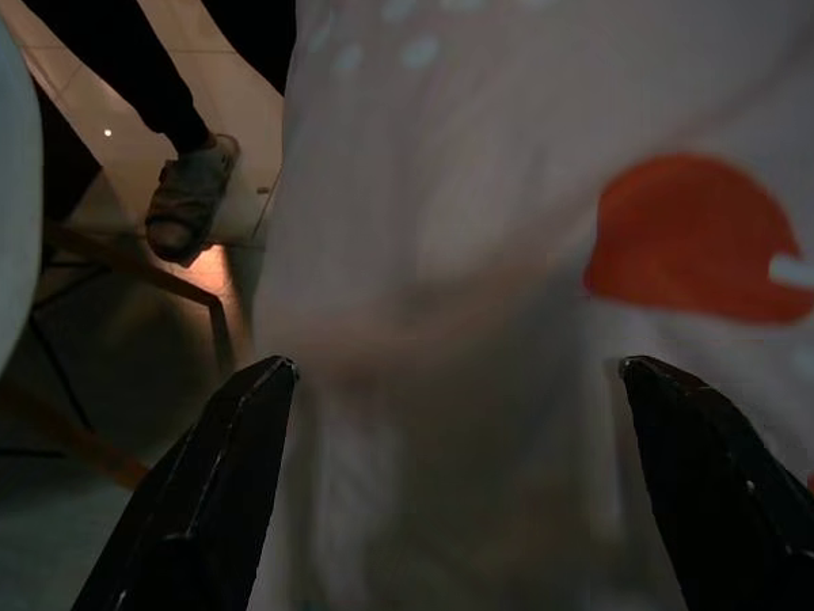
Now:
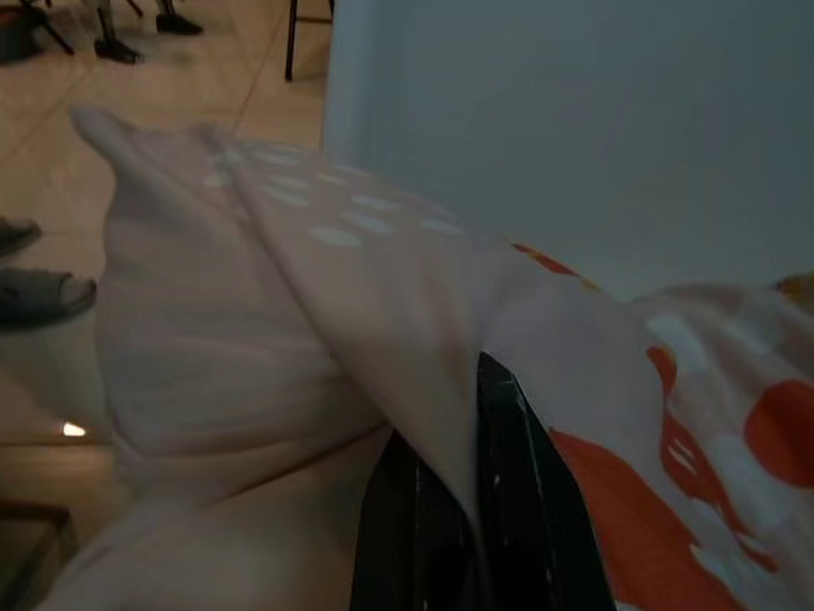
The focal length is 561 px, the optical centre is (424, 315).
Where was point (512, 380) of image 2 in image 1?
on the gripper
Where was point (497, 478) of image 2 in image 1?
on the gripper
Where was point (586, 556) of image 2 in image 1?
on the gripper
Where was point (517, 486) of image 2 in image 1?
on the gripper
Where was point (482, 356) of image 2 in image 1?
on the gripper
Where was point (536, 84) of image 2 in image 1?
out of view
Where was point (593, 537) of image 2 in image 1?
on the gripper
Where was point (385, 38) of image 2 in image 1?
out of view
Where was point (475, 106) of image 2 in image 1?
out of view
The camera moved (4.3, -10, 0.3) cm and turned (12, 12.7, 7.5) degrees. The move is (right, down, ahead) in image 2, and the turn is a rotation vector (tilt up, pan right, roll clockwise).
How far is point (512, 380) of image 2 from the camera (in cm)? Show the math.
In image 1: it moves with the camera, so can't triangulate
Estimated depth ≈ 8.4 cm
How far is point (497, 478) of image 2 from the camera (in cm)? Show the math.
In image 1: it moves with the camera, so can't triangulate
Estimated depth ≈ 7.0 cm
